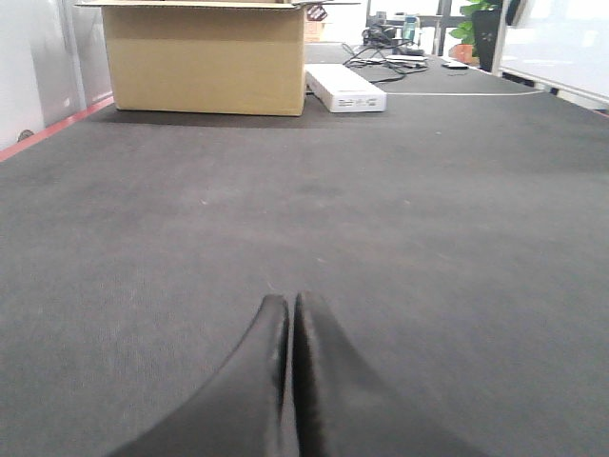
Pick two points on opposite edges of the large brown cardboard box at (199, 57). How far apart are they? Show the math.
Actual size ≈ 44.5 cm
Endpoints: (108, 57), (303, 57)
Size in the image = 303 − 108 = 195 px
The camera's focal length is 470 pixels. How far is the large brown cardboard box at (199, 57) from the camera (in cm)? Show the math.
Distance from the camera = focal length × actual size / size in the image = 470 × 44.5 / 195 = 107.3 cm
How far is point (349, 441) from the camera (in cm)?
6.0
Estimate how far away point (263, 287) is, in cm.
44.9
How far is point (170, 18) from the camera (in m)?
1.034
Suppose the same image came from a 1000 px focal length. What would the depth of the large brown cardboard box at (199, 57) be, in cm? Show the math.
Distance from the camera = focal length × actual size / size in the image = 1000 × 44.5 / 195 = 228.2 cm
